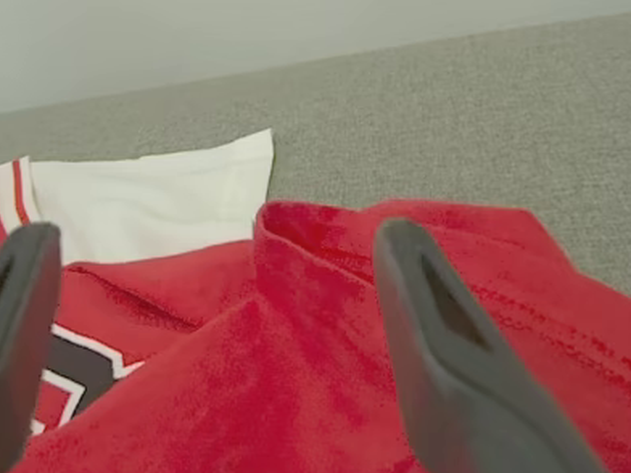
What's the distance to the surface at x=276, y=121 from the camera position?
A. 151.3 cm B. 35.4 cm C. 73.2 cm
B
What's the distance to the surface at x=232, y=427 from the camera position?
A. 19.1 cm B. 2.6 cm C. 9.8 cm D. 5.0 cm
A
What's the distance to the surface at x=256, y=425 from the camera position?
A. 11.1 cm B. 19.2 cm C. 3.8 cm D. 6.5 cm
B
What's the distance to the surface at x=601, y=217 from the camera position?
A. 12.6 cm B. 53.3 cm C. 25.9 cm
C
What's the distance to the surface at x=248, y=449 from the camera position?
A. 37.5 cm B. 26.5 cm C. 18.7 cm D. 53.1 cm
C
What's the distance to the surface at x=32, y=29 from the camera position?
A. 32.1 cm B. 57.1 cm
B
